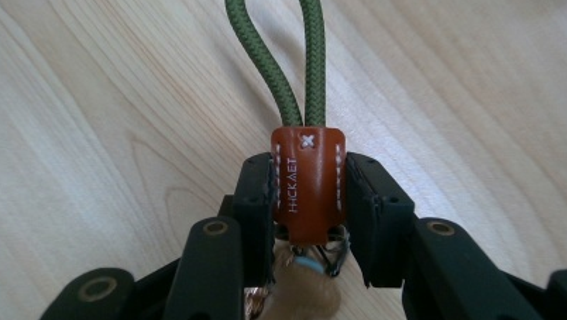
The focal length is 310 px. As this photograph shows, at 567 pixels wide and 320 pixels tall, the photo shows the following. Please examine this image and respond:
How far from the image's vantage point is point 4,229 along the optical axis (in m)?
0.14

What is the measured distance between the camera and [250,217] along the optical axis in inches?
2.97

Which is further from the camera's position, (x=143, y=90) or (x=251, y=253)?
(x=143, y=90)

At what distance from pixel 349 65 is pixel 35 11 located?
0.15 metres

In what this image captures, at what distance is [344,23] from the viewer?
0.457 feet

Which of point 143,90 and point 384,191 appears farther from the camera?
point 143,90

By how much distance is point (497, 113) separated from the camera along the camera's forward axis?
0.449 ft

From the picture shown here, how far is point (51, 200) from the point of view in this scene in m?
0.14

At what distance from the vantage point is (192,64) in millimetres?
140

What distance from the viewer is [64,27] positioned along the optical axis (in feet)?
0.46

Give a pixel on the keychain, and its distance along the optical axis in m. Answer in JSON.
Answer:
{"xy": [308, 182], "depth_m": 0.094}

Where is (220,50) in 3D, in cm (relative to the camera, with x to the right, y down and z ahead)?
(-2.9, -5.0, 14.0)

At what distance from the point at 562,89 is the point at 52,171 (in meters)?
0.23

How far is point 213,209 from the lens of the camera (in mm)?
137

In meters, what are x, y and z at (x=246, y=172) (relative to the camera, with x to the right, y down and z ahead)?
(-0.011, 0.004, 0.091)

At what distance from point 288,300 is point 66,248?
0.10m

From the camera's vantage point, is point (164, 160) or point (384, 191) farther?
point (164, 160)

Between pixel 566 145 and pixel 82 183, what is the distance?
0.22 meters
